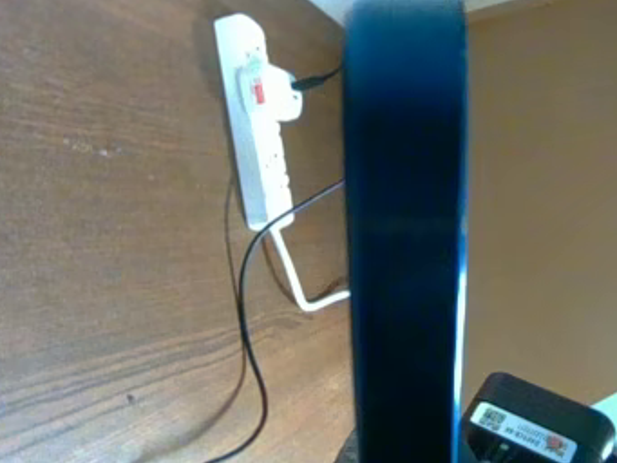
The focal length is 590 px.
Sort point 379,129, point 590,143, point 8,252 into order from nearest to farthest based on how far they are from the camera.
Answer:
point 379,129
point 8,252
point 590,143

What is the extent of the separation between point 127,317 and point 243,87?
0.818 feet

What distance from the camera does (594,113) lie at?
33.92 inches

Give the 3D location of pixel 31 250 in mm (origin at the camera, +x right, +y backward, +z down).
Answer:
(-155, -366, 11)

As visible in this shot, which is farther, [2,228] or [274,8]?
[274,8]

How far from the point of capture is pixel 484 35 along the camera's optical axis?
0.939 metres

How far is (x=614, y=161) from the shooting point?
848mm

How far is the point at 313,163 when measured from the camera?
2.477ft

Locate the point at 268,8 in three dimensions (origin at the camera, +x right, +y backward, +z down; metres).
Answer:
(-0.043, -0.709, -0.259)

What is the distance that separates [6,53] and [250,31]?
26.5 cm

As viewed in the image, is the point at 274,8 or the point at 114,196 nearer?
the point at 114,196

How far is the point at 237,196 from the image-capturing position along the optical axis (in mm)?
575

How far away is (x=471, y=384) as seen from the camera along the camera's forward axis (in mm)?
943

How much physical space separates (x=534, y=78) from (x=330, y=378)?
576 millimetres

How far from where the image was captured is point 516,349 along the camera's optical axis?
2.980ft

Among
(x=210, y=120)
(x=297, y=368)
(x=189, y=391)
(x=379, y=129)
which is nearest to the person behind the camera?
(x=379, y=129)

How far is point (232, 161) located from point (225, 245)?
0.086m

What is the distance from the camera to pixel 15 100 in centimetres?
37.4

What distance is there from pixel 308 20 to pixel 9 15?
49.3 cm

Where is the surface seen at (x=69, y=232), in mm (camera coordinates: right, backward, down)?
(-144, -392, 1)

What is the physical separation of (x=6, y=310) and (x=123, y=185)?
0.128 m

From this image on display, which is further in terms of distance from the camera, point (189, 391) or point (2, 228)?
point (189, 391)

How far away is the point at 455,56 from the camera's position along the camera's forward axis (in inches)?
1.98
